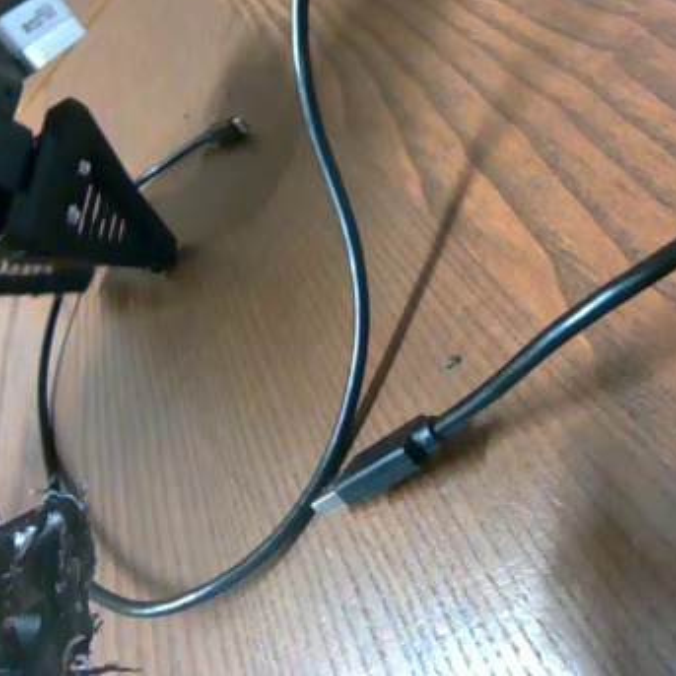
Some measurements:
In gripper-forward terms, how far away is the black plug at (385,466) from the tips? roughly 0.056 m
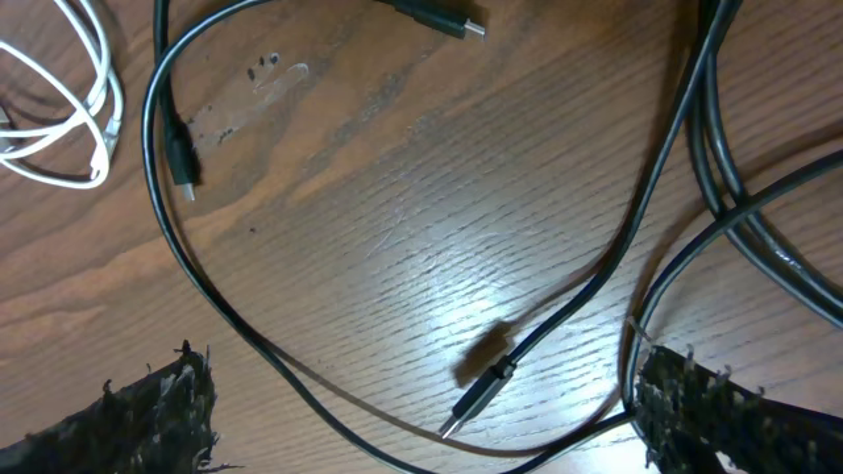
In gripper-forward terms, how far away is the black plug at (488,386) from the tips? roughly 0.067 m
